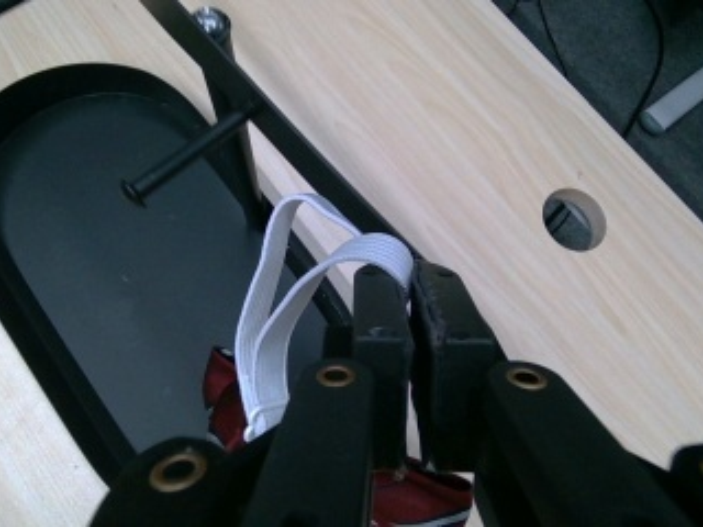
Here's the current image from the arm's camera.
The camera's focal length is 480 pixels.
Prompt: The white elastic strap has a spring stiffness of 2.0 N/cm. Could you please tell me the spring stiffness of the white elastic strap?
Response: 2.0 N/cm

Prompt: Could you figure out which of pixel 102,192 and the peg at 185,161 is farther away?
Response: pixel 102,192

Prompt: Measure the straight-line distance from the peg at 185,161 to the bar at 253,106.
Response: about 2.3 centimetres

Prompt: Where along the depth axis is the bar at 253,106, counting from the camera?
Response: about 12.7 centimetres

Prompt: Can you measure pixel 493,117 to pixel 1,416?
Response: about 37.1 centimetres

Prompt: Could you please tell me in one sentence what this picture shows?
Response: A black gripper is holding a white elastic strap attached to dark red striped fabric, beside a black metal stand on a light wooden table.

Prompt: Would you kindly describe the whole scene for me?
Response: A black gripper reaches over a light wood-grain tabletop, with a white elastic band looped at its fingertips and dark red fabric beneath it. To the left is a black metal stand with a rounded, tray-like base and a rod sticking out. The tabletop has a round hole on the right, and a dark floor with cables is visible beyond its edge.

